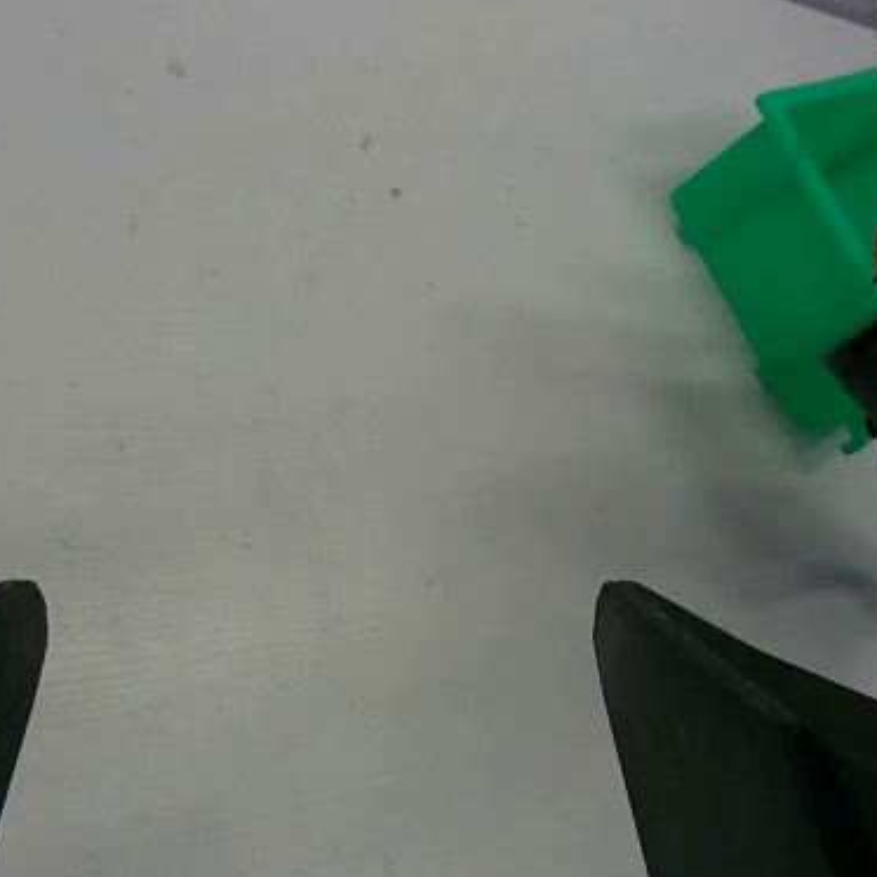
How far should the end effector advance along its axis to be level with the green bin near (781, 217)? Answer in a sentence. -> Along the tool axis, the green bin sits beyond the tool tip by 34.1cm.
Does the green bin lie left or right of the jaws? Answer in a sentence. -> With respect to the fingers, the green bin is located on the right.
